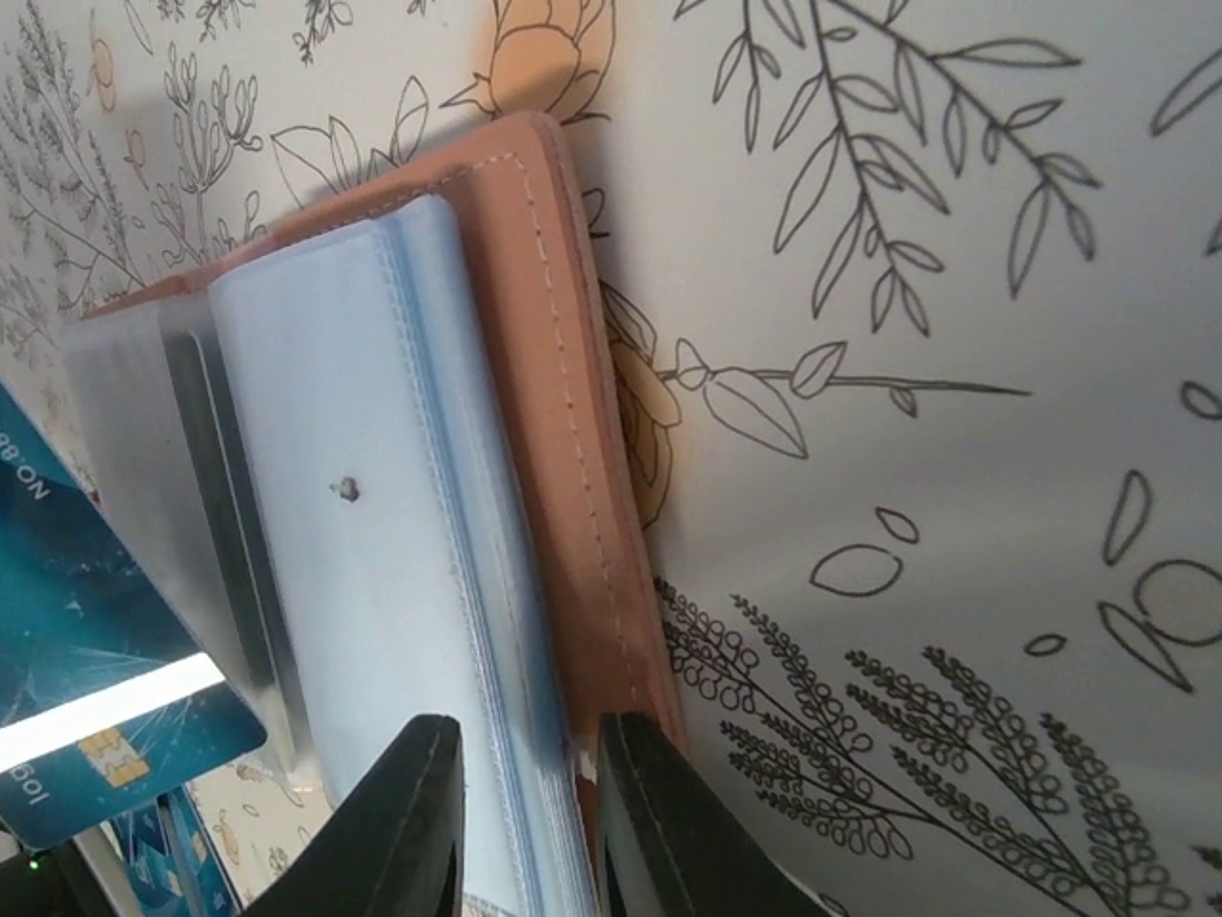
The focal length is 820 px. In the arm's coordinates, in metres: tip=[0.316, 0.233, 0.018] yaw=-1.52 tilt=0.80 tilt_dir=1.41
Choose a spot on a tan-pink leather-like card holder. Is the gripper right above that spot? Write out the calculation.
Tan-pink leather-like card holder: pixel (501, 172)
Where the gripper would land: (548, 752)
Error right in the picture ≈ -0.008 m
Error up in the picture ≈ 0.065 m
Picture right, in the arm's axes = (cos(yaw), sin(yaw)) = (cos(-1.52), sin(-1.52)) = (0.051, -0.999)
Picture up, in the arm's axes = (-sin(yaw), cos(yaw)) = (0.999, 0.051)
Move = error right · picture right + error up · picture up = -0.008 · (0.051, -0.999) + 0.065 · (0.999, 0.051) = (0.065, 0.011) m
New position = tip + move = (0.316, 0.233) + (0.065, 0.011) = (0.381, 0.244) m
Distance to move = √(0.065² + 0.011²) = 0.066 m
Lined up (within 0.02 m)? 0.066 ≥ 0.02, so no
